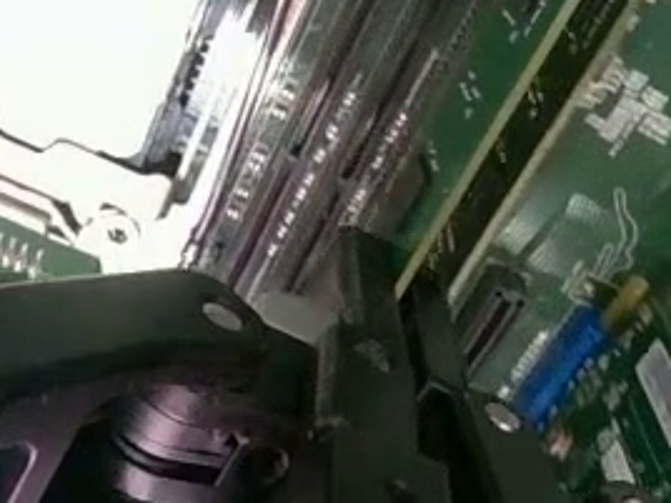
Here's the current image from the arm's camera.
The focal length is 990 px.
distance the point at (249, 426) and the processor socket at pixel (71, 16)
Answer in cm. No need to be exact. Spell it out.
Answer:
nine centimetres
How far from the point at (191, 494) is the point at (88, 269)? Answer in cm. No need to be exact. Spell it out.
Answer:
ten centimetres
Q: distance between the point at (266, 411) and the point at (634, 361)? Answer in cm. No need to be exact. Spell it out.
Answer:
nine centimetres
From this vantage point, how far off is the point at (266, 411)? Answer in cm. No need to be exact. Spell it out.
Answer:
twelve centimetres
